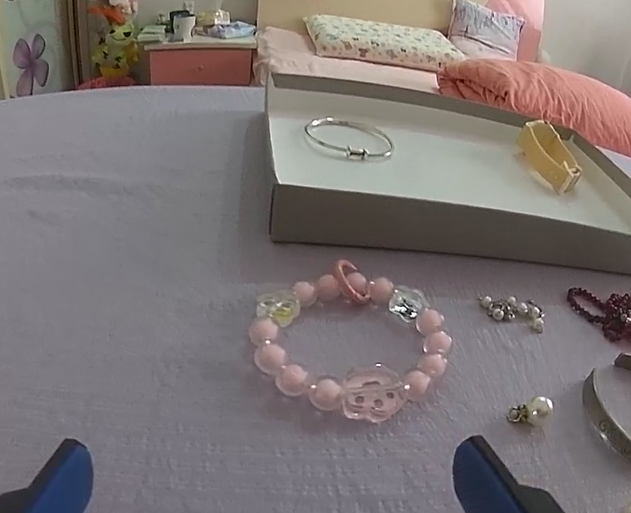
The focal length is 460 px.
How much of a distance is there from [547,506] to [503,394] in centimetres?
11.9

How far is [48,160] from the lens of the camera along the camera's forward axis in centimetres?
29.7

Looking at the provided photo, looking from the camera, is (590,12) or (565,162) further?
(590,12)

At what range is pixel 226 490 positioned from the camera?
0.136m

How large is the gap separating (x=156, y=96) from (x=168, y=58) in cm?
158.2

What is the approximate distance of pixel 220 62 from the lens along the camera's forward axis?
1.809 m

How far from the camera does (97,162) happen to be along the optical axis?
0.297 meters

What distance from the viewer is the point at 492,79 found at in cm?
123.2

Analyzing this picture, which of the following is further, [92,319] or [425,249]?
[425,249]

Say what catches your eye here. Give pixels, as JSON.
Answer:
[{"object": "pink bead bracelet", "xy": [349, 352]}]

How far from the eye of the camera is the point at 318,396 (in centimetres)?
16.5

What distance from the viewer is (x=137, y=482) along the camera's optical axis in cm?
13.3

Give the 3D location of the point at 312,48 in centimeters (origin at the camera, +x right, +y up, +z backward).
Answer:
(0.1, 86.5, -178.4)

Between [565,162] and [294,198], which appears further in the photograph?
[565,162]

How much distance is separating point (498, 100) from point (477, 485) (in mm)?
1313

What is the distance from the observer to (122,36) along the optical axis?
5.786ft

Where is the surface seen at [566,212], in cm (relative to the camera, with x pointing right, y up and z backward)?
(20.4, 4.2, -33.6)

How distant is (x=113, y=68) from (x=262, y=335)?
208.4 centimetres
